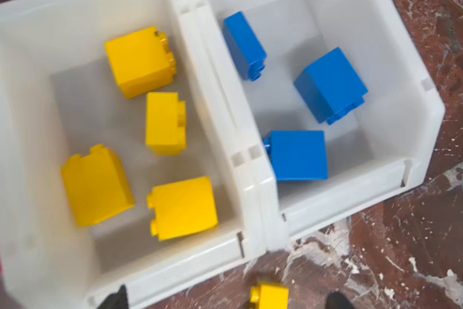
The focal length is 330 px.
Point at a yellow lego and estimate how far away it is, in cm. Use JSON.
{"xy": [94, 176], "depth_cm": 21.7}
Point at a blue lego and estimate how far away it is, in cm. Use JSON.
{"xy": [245, 48], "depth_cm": 24.5}
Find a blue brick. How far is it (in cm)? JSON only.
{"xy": [331, 87], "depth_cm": 24.2}
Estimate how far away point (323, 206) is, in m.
0.216
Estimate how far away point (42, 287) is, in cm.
16.6
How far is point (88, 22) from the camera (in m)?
0.217
